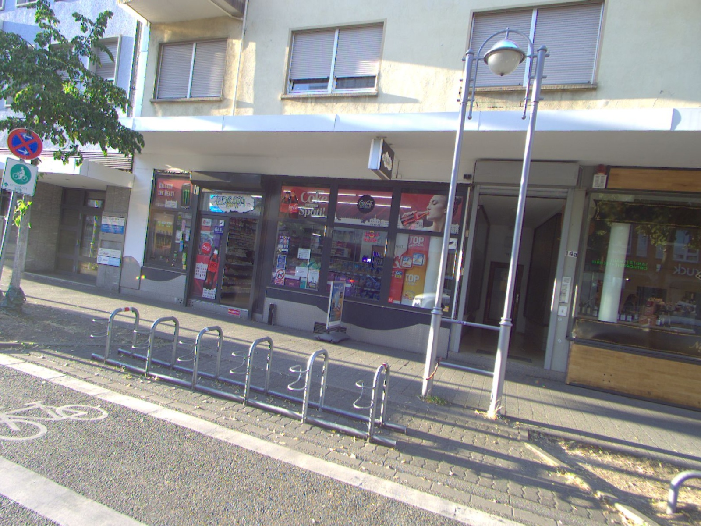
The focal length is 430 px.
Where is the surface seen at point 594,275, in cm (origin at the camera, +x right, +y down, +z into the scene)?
(627, 33, 1150)

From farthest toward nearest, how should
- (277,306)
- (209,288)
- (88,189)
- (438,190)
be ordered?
(88,189), (209,288), (277,306), (438,190)

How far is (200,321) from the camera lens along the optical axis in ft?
29.2

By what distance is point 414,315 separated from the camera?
8600 mm

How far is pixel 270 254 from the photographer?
9771 millimetres

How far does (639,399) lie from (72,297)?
37.9ft

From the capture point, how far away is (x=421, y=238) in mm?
8716

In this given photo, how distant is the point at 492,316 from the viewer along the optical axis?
45.0 ft

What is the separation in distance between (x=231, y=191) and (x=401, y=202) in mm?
4065

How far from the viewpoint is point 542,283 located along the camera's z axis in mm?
10811

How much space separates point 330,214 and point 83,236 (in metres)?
8.88

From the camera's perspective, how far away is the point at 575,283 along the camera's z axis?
7764 mm

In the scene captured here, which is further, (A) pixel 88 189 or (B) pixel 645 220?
(A) pixel 88 189

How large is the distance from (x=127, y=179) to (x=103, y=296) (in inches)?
118

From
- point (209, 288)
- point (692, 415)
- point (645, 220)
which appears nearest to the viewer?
point (692, 415)

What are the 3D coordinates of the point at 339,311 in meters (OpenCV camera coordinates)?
(-0.24, 0.97, 8.93)

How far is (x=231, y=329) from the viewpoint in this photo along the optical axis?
8564 millimetres

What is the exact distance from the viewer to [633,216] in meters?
7.41

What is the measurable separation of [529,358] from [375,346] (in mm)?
3088

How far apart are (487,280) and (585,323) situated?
19.6 ft

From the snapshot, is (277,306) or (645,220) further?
(277,306)

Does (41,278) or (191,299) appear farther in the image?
(41,278)

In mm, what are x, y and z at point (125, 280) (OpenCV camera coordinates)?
(-6040, 461, 11266)
